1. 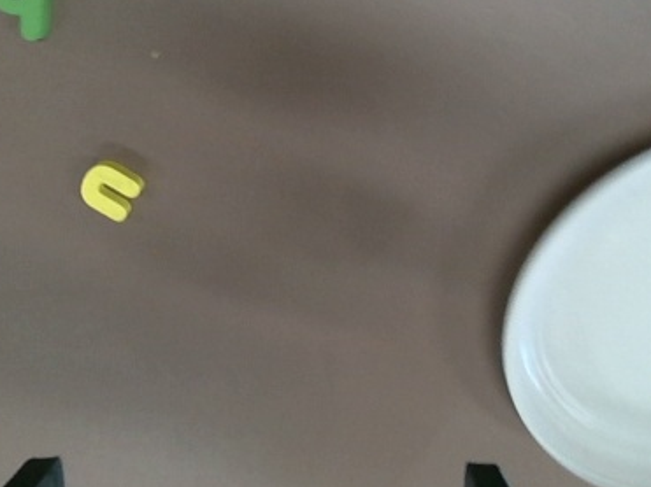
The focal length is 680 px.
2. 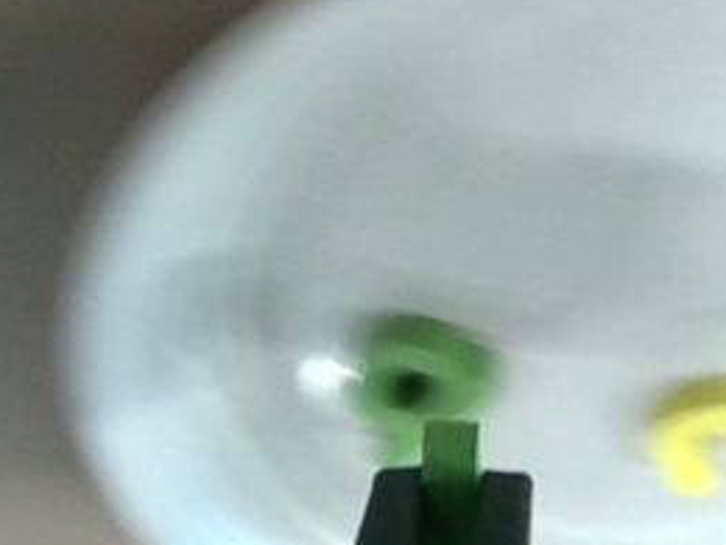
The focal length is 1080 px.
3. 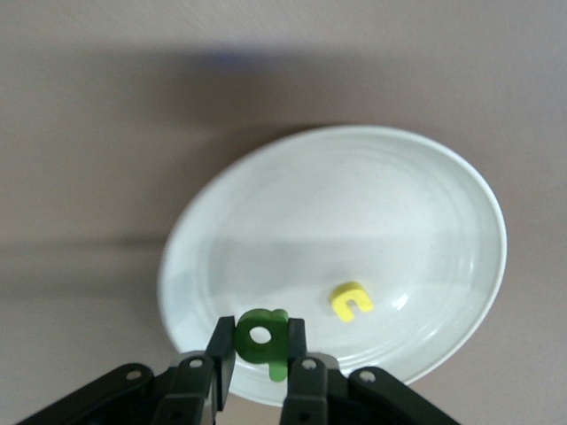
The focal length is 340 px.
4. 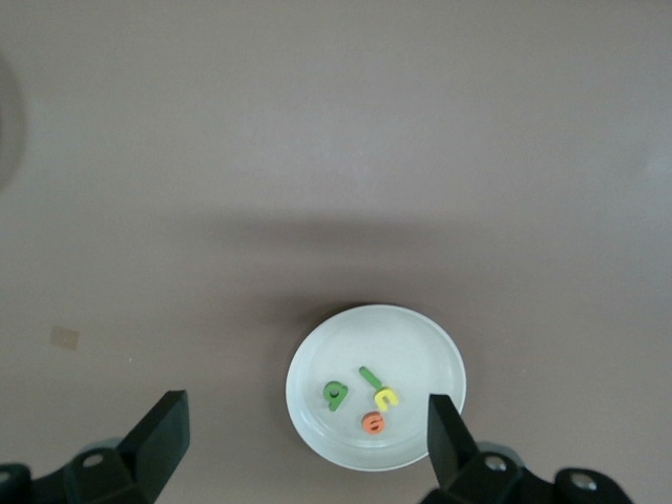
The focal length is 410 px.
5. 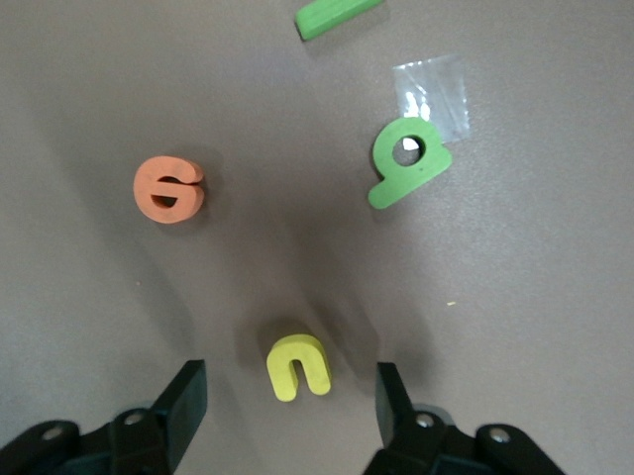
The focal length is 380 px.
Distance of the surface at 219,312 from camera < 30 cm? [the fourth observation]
no
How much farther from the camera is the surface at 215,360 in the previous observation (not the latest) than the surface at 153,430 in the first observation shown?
8.5 cm
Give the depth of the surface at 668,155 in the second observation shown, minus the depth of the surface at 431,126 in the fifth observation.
3.7 cm
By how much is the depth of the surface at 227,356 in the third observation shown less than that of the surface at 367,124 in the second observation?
3.5 cm
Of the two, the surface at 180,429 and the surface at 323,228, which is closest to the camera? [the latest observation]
the surface at 180,429
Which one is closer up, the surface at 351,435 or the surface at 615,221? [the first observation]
the surface at 615,221
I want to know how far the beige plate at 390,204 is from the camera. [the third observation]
around 20.1 cm
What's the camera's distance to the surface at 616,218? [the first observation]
around 29.9 cm
